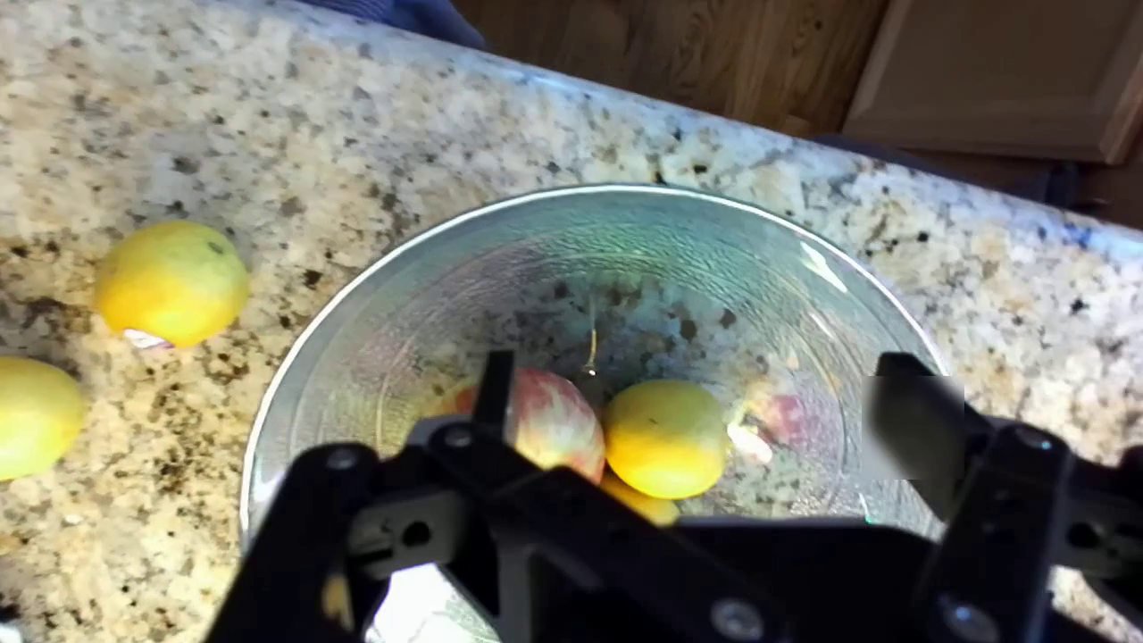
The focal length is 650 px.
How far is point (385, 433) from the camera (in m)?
0.321
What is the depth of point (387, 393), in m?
0.314
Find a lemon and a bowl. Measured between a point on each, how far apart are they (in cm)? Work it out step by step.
Lemon: pixel (172, 279), depth ≈ 28.4 cm
Bowl: pixel (546, 282), depth ≈ 33.5 cm
Gap in the image plane ≈ 15.9 cm
Depth gap = 33.5 - 28.4 = 5.1 cm
Distance = √(gap in the image plane² + depth gap²) = √(15.9² + 5.1²) = 16.7 cm
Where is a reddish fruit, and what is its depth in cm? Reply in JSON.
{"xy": [554, 431], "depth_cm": 28.0}
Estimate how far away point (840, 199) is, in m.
0.328
